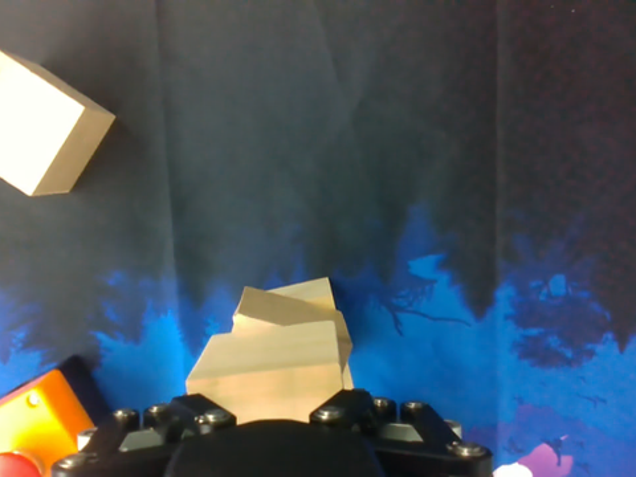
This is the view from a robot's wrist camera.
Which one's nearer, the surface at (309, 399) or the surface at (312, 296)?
The surface at (309, 399)
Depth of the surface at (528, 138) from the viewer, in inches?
Approx. 15.7 in
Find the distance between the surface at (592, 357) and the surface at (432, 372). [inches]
Approx. 4.2 in
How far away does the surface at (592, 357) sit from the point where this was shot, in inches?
Approx. 16.5 in
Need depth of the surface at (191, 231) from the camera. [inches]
Approx. 15.7 in
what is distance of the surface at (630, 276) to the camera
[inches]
Approx. 16.3 in
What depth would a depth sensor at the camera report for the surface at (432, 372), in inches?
Approx. 16.4 in
